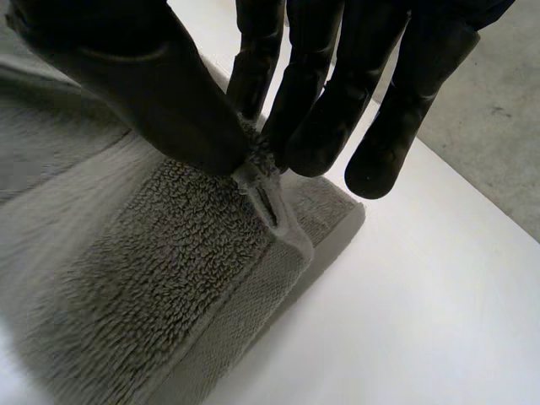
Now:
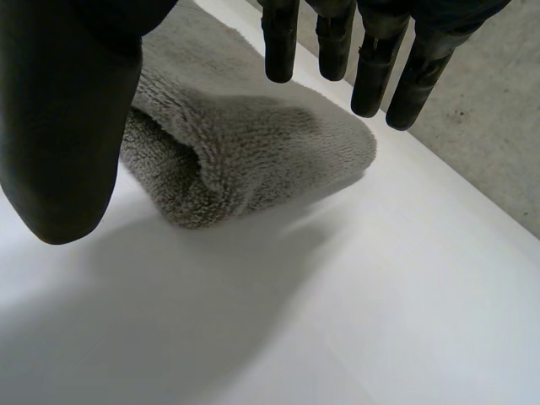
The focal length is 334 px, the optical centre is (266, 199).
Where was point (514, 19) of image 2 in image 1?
out of view
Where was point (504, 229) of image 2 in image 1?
[415, 160]
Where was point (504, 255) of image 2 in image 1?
[401, 182]
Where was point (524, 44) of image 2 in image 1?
out of view
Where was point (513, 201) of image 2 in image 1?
[433, 134]
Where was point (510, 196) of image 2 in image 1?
[431, 129]
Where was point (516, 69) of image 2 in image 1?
out of view
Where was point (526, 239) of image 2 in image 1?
[438, 169]
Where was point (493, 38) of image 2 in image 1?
out of view
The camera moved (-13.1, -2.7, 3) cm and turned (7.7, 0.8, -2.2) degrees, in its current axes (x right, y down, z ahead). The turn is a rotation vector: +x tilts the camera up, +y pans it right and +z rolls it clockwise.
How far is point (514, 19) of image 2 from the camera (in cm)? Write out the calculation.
Same point in image 1: out of view, so can't triangulate
Depth ≈ 49.6 cm
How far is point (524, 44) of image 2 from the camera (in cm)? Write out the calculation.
Same point in image 1: out of view, so can't triangulate
Depth ≈ 49.5 cm
